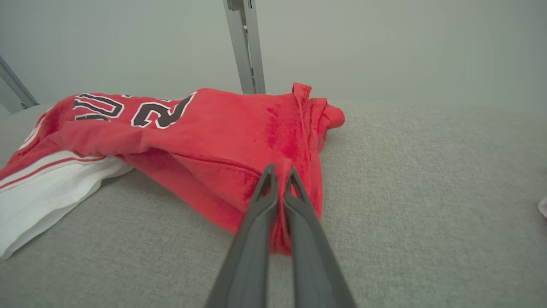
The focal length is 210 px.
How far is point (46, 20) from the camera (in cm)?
62.9
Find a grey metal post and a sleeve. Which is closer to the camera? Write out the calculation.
Grey metal post: at (245, 47), depth ≈ 58.2 cm
Sleeve: at (42, 193), depth ≈ 18.2 cm
Depths: 18.2 < 58.2
Closer to the camera: sleeve
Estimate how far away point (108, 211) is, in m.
0.189
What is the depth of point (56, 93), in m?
0.822
